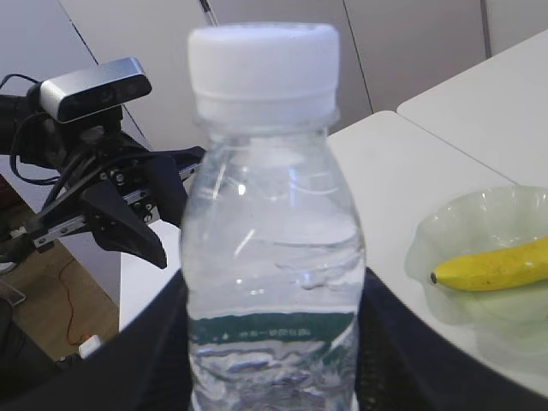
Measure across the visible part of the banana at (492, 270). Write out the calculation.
Physical size ≈ 4.1 cm
Opposite edges: (488, 252), (496, 289)
Size in pixels = √((496 − 488)² + (289 − 252)²) = 38 px
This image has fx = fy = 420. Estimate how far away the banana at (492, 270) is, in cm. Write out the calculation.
Distance from the camera = focal length × physical size / size in pixels = 420 × 4.1 / 38 = 45.3 cm
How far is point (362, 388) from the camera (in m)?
0.092
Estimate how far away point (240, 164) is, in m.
0.086
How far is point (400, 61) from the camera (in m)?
1.442
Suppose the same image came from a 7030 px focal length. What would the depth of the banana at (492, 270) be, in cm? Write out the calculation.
Distance from the camera = focal length × physical size / size in pixels = 7030 × 4.1 / 38 = 758.5 cm
